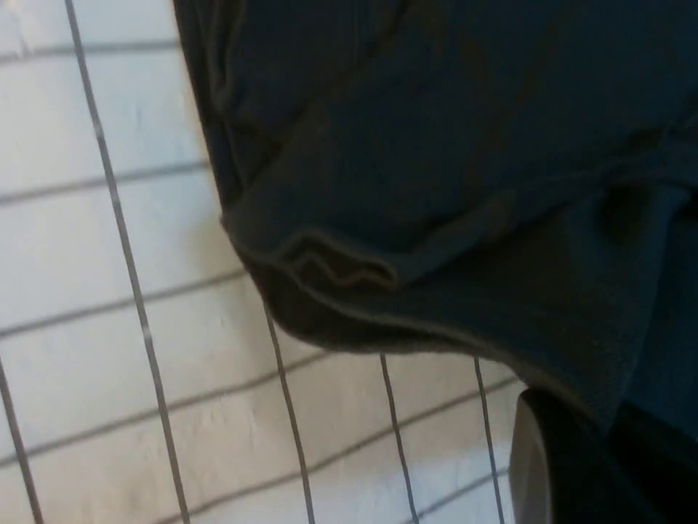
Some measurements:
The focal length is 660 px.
Q1. How far is the point at (139, 256) from me, looking through this camera? No need to be exact.
A1. 0.24 m.

Q2. please estimate depth for the point at (354, 232)
No need to be exact.
A2. 0.24 m.

Q3. what depth is the point at (218, 443) at
No need to be exact.
A3. 0.25 m.

Q4. Give me the range from the camera to the point at (208, 21). No need to be exact.
A4. 0.24 m.

